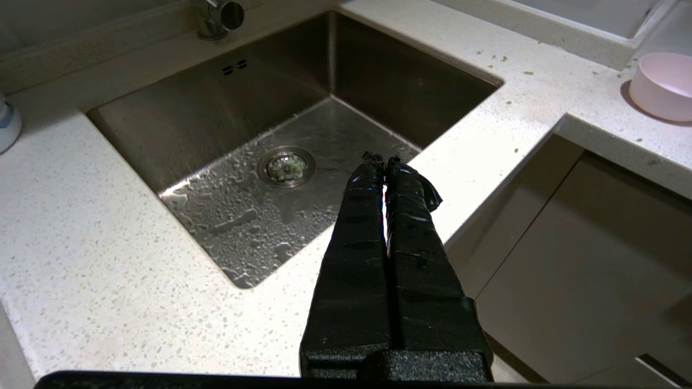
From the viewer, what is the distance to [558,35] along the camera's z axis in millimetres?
610

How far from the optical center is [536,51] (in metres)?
0.61

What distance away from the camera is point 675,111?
481 millimetres

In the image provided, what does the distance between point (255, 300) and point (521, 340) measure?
34.42 inches

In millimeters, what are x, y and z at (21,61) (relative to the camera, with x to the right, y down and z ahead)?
(-465, -200, 492)

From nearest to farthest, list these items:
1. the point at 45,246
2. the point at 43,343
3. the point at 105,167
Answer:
the point at 43,343, the point at 45,246, the point at 105,167

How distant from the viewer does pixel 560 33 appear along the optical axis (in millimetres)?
606

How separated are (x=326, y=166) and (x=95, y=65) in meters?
0.42

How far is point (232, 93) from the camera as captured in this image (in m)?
0.65

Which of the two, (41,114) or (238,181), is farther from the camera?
(238,181)

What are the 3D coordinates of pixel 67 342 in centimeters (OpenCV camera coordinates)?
(-23.4, 11.6, 28.9)

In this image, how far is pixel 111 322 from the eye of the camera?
0.30 meters

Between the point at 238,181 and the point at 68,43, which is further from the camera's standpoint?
the point at 238,181

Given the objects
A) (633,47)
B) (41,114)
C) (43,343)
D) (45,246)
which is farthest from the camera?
(633,47)

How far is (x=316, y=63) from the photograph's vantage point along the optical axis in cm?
76.6

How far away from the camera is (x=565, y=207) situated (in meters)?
0.61

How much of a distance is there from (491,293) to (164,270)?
2.672 feet

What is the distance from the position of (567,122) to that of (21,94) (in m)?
0.80

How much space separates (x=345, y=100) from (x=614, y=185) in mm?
558

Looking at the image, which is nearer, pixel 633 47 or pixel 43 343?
pixel 43 343

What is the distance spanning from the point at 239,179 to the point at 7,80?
0.35 metres

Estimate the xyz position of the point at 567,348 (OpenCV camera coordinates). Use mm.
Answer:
(512, 345, 827)

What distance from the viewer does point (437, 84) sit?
0.64 m
